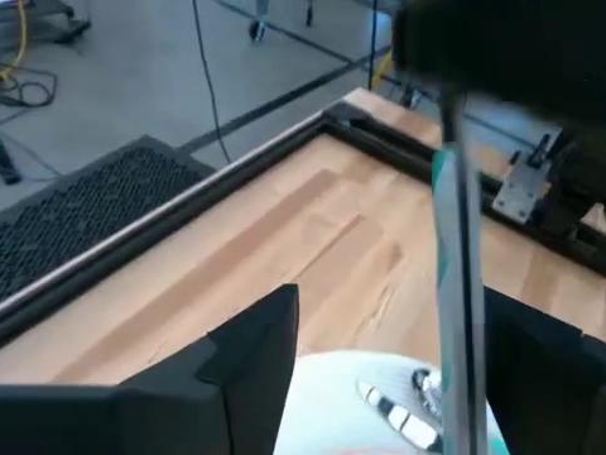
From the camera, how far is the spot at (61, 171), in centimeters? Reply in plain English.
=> The z-distance from the camera to the spot at (61, 171) is 173.8cm.
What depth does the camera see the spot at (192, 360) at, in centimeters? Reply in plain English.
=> The spot at (192, 360) lies at roughly 6.5cm from the camera.
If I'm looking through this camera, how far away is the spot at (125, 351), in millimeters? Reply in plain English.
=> Relative to the camera, the spot at (125, 351) sits at a depth of 367mm.
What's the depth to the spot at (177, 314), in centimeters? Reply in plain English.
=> The camera is separated from the spot at (177, 314) by 39.9cm.
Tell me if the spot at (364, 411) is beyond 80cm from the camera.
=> Nope.
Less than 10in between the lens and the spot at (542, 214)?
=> Nope.
